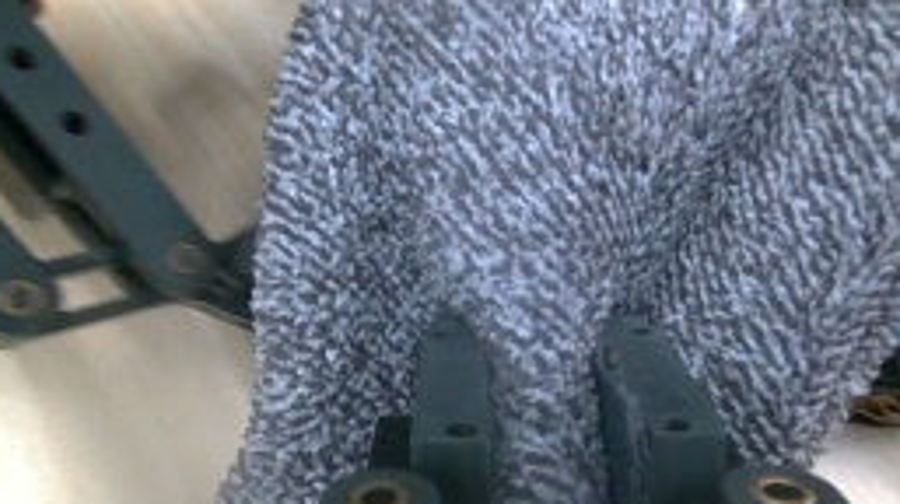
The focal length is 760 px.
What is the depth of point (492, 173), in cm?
10.1
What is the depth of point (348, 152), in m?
0.093
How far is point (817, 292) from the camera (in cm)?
9.2
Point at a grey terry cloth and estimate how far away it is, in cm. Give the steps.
Pixel: (639, 113)
Edge pixels: (272, 132), (847, 407)
Size in the image = √((847 − 272)² + (407 − 132)²) = 637 px
True size ≈ 7.8 cm
Depth = focal length × true size / size in the image = 760 × 7.8 / 637 = 9.3 cm
